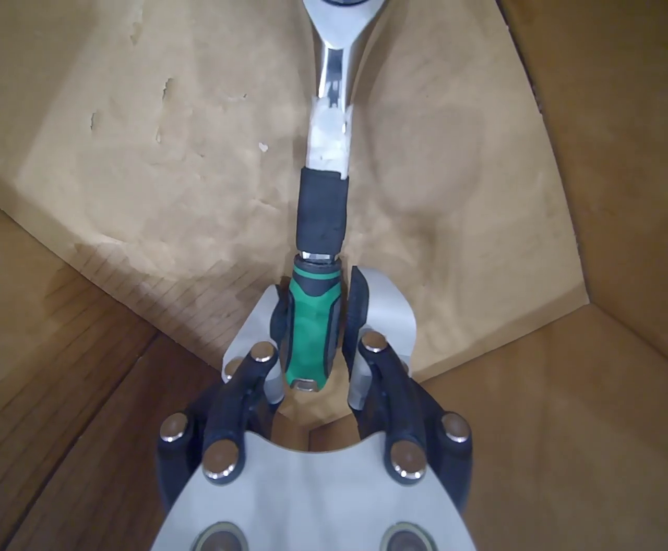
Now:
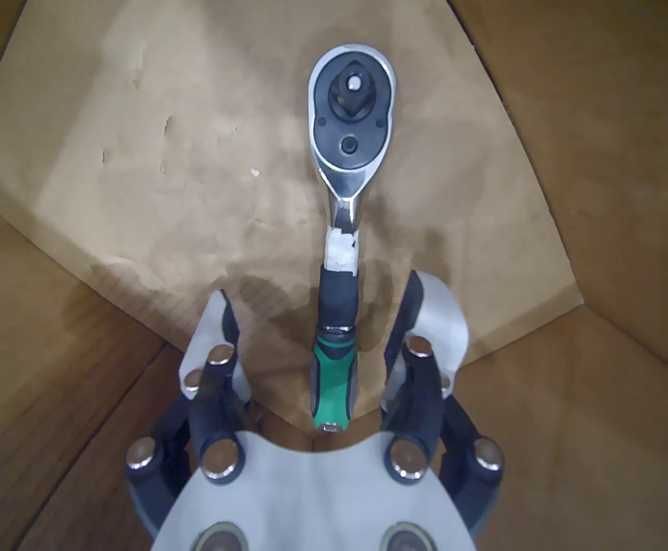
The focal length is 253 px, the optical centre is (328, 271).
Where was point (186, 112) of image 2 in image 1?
[189, 74]
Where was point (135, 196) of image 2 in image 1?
[127, 168]
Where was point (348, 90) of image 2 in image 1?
moved
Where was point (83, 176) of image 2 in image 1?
[69, 143]
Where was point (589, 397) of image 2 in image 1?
[594, 396]
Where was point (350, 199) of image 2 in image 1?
moved
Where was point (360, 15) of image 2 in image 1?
out of view
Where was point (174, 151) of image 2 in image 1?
[173, 118]
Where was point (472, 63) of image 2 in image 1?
[505, 43]
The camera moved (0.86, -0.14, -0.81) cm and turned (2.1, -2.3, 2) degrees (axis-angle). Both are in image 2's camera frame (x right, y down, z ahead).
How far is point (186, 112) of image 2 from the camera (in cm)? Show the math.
Same point in image 1: (189, 74)
Lens distortion: too large to triangulate
Depth: about 9.9 cm
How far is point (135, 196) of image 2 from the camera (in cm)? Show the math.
Same point in image 1: (127, 168)
Lens distortion: too large to triangulate
Depth: about 11.6 cm
